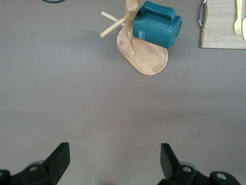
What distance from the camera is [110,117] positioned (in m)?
0.64

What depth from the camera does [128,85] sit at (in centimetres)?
62.2

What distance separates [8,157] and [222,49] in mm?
993

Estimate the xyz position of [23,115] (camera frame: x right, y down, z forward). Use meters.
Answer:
(-0.411, 0.093, 0.639)

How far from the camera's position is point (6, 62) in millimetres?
610

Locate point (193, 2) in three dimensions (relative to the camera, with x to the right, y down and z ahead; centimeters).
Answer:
(26.4, -33.8, 57.7)

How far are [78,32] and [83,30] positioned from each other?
2.0 cm

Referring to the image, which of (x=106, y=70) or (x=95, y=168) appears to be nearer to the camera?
(x=106, y=70)

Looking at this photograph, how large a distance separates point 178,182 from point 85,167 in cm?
67.6

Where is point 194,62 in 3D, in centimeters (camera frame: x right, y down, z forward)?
(28.2, -11.9, 60.8)

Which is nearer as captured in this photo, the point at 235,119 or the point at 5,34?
the point at 5,34

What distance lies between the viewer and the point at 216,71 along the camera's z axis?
2.009ft

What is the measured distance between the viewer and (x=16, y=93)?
0.63m

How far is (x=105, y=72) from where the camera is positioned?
0.61m

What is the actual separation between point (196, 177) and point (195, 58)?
1.944ft

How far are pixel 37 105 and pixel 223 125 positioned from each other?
781 millimetres

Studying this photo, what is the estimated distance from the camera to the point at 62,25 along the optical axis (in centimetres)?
59.1

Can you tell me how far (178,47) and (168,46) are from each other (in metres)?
0.26

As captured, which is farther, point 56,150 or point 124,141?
point 124,141

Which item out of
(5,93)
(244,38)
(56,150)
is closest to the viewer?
(56,150)

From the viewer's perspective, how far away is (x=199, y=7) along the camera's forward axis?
576 mm

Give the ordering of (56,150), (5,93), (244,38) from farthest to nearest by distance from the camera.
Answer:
(5,93) > (244,38) > (56,150)

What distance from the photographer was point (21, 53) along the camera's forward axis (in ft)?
1.99
